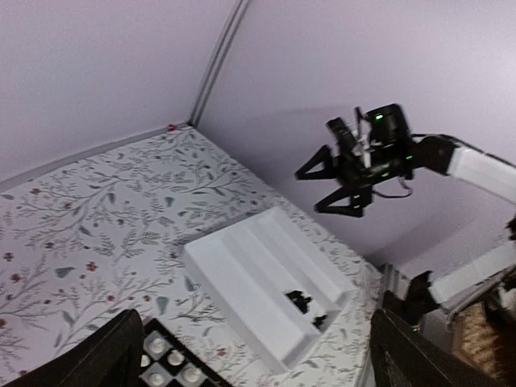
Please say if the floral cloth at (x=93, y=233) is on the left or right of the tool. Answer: left
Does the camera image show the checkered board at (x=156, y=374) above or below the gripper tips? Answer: below
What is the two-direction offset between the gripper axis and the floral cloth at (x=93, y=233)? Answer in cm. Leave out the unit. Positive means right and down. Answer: (-27.4, 15.3)
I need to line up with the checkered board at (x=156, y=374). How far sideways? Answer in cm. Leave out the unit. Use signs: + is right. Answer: -12.4
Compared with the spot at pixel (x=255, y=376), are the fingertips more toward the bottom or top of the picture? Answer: top
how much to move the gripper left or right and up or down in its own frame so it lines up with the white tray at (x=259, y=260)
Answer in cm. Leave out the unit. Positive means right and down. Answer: (0.5, 26.4)
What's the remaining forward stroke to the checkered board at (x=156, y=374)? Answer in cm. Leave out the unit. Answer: 8.7
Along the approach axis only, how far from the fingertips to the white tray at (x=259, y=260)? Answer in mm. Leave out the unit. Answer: 356
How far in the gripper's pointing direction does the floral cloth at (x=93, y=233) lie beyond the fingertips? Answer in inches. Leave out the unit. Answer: 10.7
